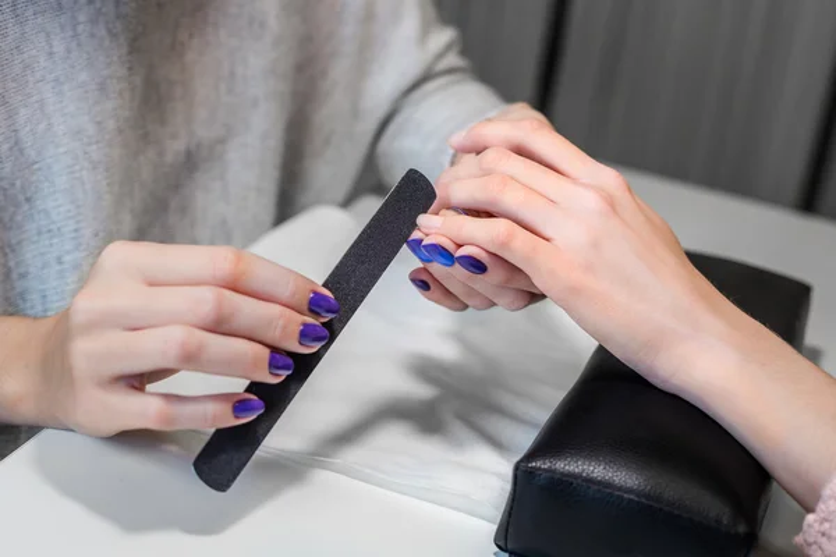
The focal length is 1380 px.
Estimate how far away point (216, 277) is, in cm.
56.6
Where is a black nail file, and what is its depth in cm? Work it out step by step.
Pixel: (350, 298)
Edges: (208, 485), (425, 178)
Size in pixels = sqrt((425 - 208)**2 + (485 - 178)**2) = 376 px
Real size ~ 16.3 cm
Depth = focal length * real size / size in pixels = 1380 * 16.3 / 376 = 59.8 cm
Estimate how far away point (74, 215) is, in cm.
72.8
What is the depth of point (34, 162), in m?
0.706
